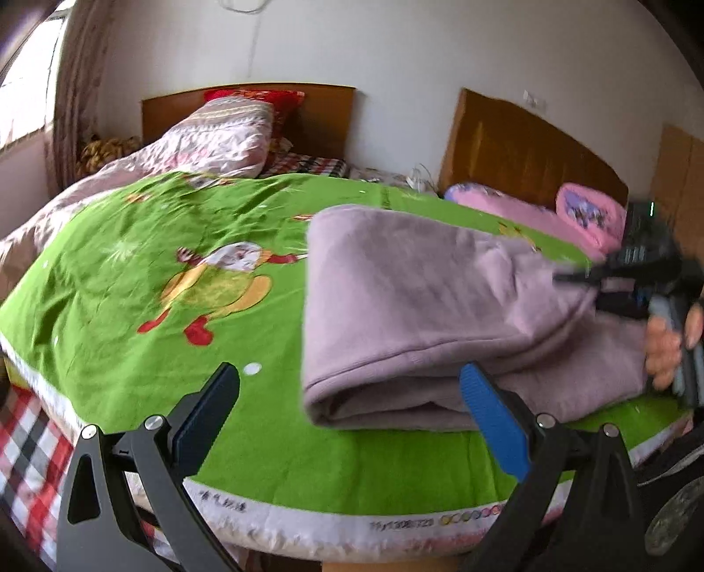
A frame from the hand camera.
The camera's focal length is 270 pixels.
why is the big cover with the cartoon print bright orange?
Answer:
it isn't orange, the cover with the cartoon print is green.
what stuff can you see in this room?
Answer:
beds, headboards, pillows, a folded cloth, a curtain, a gripper and a hand
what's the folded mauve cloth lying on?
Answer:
the green bedspread
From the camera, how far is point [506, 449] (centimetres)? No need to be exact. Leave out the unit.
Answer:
6
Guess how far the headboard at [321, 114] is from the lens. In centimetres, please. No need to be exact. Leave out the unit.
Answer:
128
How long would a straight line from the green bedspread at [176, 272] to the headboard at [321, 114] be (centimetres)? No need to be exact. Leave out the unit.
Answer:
145
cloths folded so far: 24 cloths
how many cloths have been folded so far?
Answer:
24 cloths have been folded so far.
